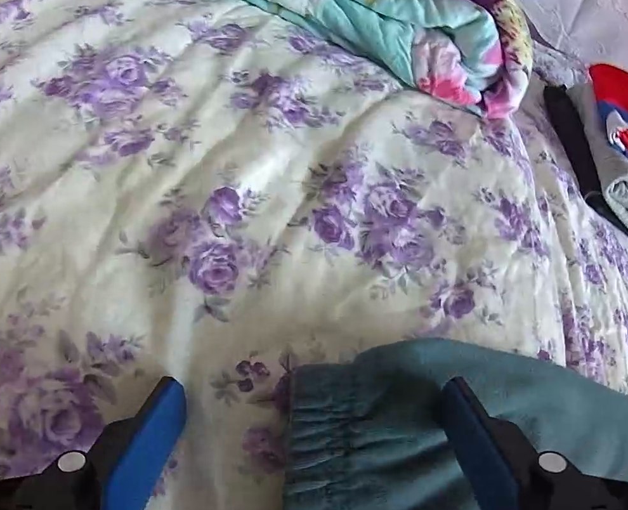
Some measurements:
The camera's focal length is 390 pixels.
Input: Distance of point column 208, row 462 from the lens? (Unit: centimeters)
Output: Looking through the camera, point column 208, row 462 is about 9.7 centimeters away.
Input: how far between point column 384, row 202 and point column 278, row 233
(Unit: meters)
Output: The direct distance between point column 384, row 202 and point column 278, row 233 works out to 0.057 meters.
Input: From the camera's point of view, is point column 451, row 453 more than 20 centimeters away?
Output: No.
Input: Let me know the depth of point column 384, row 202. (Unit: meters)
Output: The camera sees point column 384, row 202 at a depth of 0.179 meters.
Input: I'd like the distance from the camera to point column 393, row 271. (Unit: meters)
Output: Looking through the camera, point column 393, row 271 is about 0.157 meters away.
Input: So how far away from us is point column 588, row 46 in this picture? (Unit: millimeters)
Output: Point column 588, row 46 has a depth from the camera of 486 millimeters.
